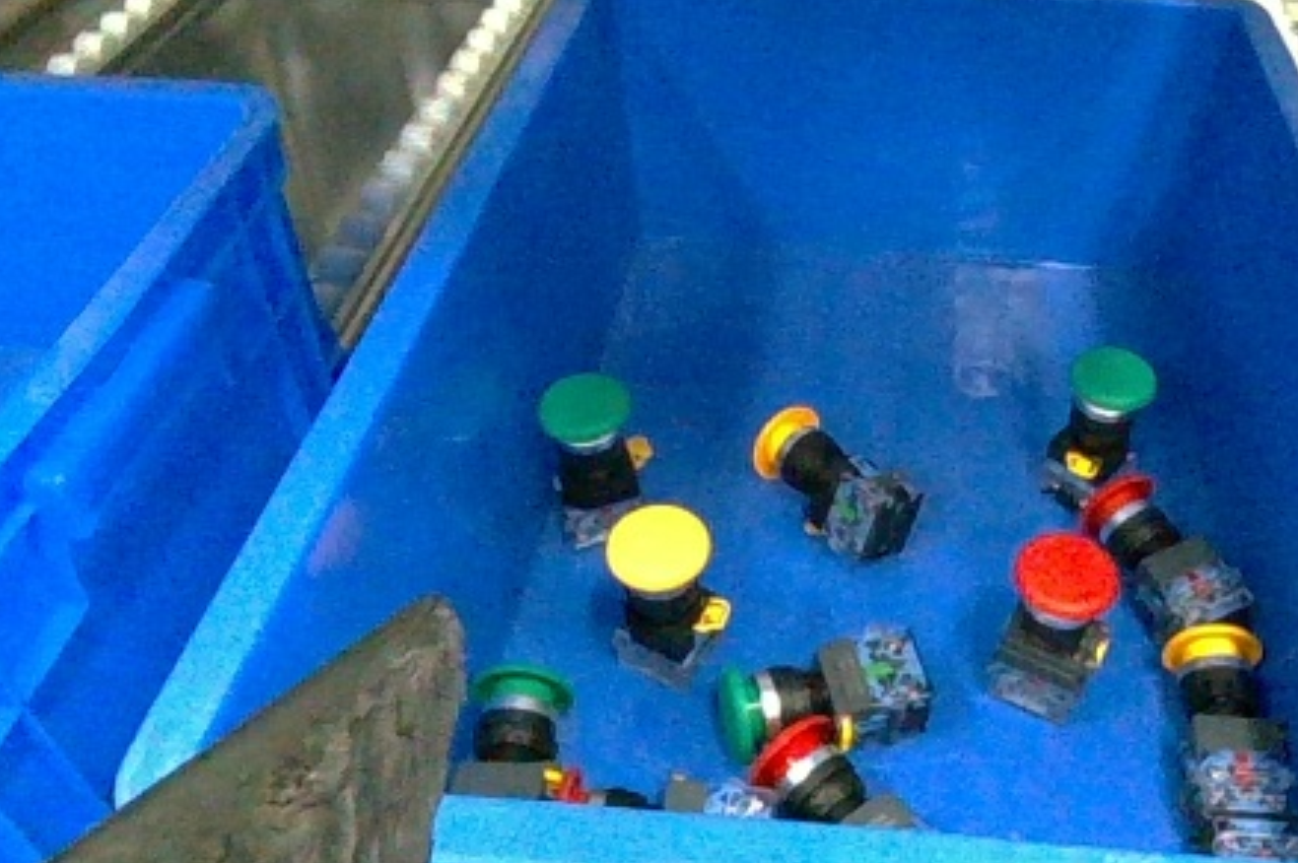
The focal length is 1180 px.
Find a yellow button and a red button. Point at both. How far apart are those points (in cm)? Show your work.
Yellow button: at (660, 548), depth ≈ 44.8 cm
Red button: at (1068, 580), depth ≈ 44.0 cm
Difference in the image plane ≈ 15.3 cm
Depth difference = 44.8 − 44.0 = 0.8 cm
Straight-line distance = √(difference in the image plane² + depth difference²) = √(15.3² + 0.8²) = 15.3 cm
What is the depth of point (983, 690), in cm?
48.3
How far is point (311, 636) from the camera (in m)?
0.32
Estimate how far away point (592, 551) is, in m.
0.54
